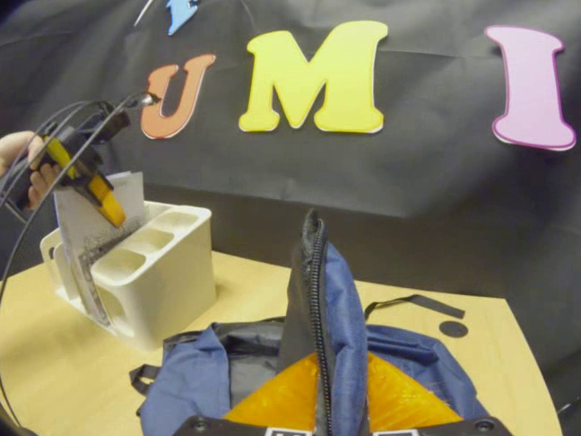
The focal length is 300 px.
depth to the spot at (486, 248): 47.8 cm.
range the spot at (186, 407) to the spot at (547, 178): 68.1 cm.
range to the spot at (161, 429): 21.1 cm.
